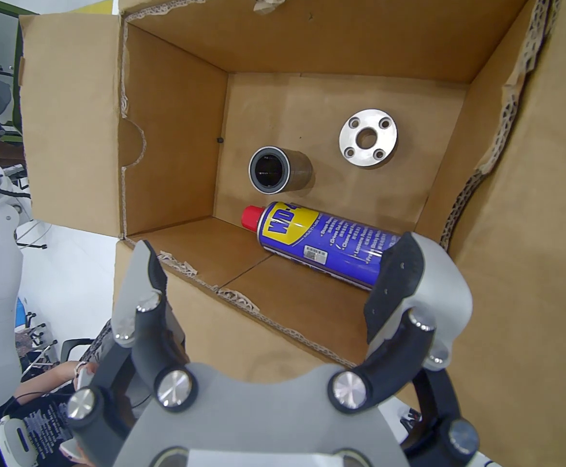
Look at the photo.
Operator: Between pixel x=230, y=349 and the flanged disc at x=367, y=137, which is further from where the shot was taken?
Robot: the flanged disc at x=367, y=137
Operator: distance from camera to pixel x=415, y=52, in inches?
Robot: 6.8 inches
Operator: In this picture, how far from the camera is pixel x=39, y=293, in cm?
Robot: 263.4 centimetres
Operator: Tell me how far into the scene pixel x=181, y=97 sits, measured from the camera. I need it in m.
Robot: 0.268 metres
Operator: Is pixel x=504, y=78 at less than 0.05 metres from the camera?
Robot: no
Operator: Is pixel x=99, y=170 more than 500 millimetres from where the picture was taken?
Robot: no
